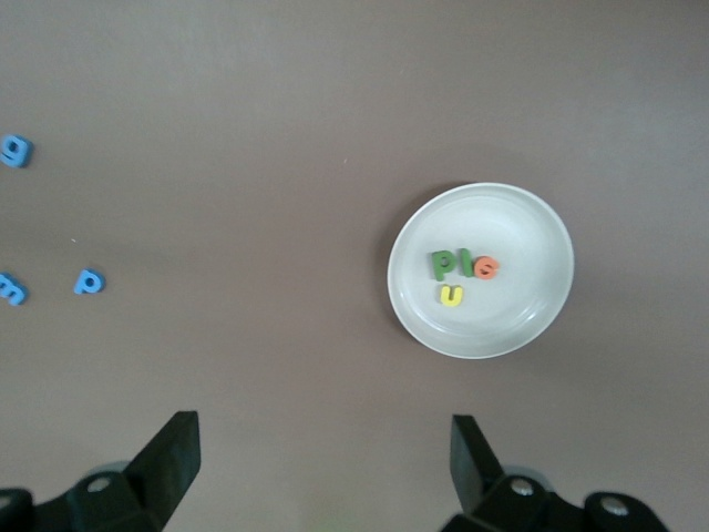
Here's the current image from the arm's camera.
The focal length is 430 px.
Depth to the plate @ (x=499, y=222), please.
Estimated at 18.3in.
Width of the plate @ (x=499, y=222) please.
It measures about 7.8in.
